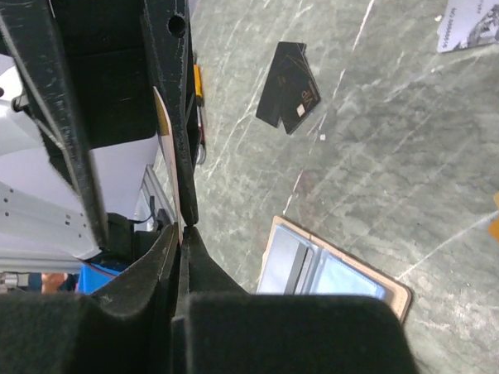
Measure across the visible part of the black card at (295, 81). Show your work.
Actual size ≈ 7.4 cm
Edges: (282, 123), (305, 53)
Size in pixels = √((305 - 282)² + (123 - 53)²) = 74 px
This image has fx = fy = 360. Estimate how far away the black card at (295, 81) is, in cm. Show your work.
Depth = focal length × actual size / size in pixels = 360 × 7.4 / 74 = 36.0 cm
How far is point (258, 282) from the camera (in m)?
0.396
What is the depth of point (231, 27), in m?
0.549
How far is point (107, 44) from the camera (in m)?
0.160
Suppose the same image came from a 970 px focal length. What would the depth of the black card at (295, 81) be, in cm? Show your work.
Depth = focal length × actual size / size in pixels = 970 × 7.4 / 74 = 97.0 cm
